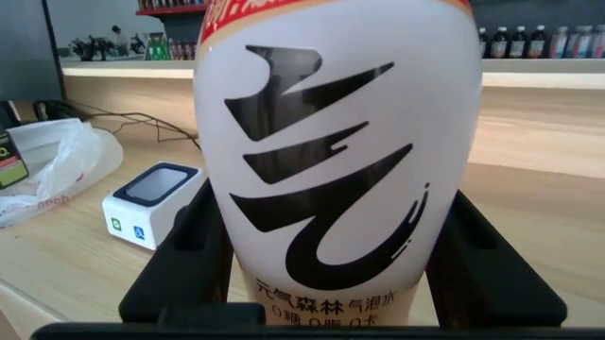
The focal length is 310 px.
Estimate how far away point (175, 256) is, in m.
0.080
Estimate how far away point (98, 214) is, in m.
0.436
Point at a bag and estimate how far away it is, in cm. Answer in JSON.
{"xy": [72, 152], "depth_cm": 50.0}
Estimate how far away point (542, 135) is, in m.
0.425
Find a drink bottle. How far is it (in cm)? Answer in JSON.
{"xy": [337, 102], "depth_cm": 6.0}
